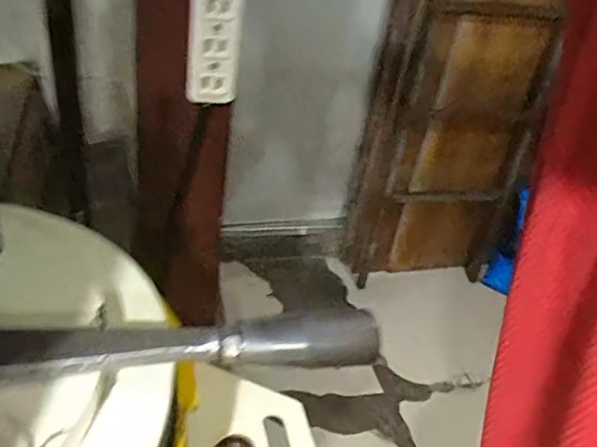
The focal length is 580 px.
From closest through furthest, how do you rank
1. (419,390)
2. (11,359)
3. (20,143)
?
(11,359) → (20,143) → (419,390)

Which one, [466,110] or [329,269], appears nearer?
[466,110]

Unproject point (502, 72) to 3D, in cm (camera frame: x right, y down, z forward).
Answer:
(60.9, -45.3, 174.5)

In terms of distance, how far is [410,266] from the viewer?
6.530 ft

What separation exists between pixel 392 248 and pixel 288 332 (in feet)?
5.16

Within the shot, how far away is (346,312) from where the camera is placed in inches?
14.84

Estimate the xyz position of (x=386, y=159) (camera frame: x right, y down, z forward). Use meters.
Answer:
(0.269, -0.197, 1.786)

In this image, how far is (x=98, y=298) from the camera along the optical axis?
393mm

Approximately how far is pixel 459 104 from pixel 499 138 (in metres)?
0.22

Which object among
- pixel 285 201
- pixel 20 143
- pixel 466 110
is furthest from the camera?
pixel 285 201

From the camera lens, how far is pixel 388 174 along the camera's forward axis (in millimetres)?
1782

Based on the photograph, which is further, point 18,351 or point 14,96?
point 14,96

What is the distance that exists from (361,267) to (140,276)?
161.2cm

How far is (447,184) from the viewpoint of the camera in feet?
6.03

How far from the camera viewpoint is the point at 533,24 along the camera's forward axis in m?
1.70

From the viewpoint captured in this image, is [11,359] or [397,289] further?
[397,289]

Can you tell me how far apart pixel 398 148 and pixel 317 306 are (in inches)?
22.67

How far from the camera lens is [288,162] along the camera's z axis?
6.245ft

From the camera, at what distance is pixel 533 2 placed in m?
1.68

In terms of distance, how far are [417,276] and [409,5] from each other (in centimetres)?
89.4

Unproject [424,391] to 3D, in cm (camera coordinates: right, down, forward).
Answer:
(34.6, 46.4, 161.1)

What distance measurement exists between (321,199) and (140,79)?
1.37 metres

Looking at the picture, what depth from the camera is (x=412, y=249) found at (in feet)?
6.32
